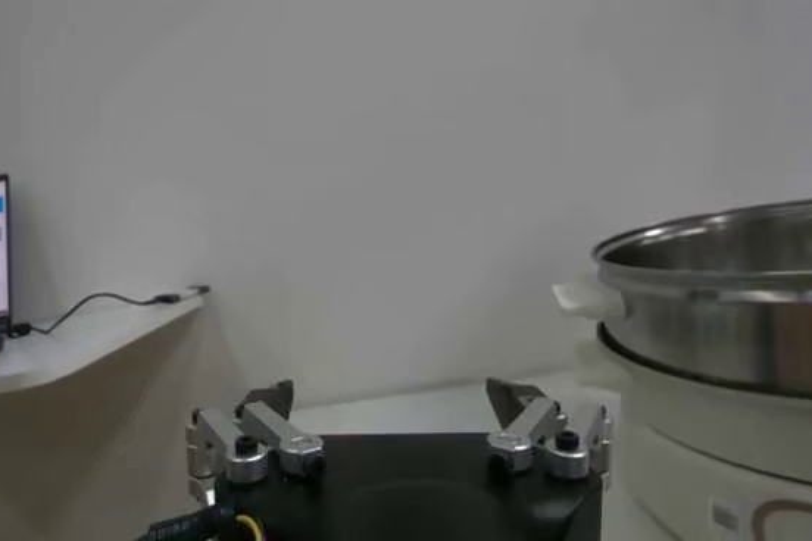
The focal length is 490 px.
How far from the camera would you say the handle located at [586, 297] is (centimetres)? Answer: 38 cm
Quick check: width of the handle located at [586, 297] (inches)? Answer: 2 in
